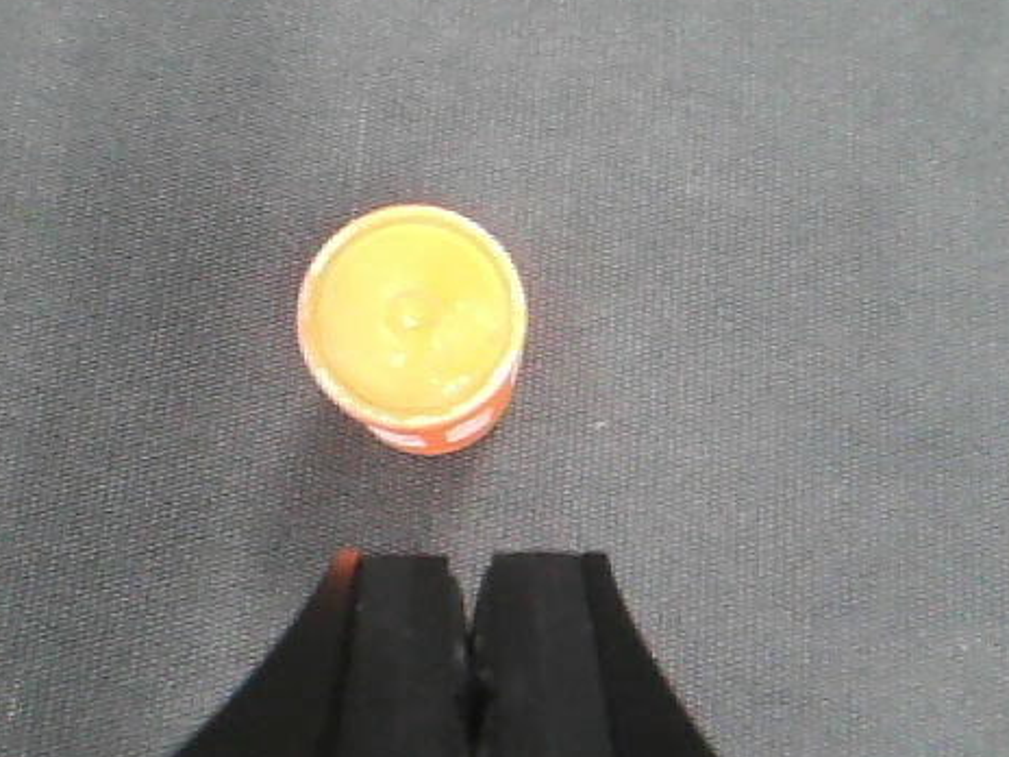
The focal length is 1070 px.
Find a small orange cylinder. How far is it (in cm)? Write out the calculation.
Location: (412, 301)
Opposite edges: (299, 329), (525, 329)
Span in pixels = 525 - 299 = 226 px
Actual span ~ 4.6 cm
Distance from the camera = focal length * actual span / span in pixels = 1070 * 4.6 / 226 = 21.8 cm
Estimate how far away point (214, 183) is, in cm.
30.3
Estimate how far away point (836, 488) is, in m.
0.280
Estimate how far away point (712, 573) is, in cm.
27.7
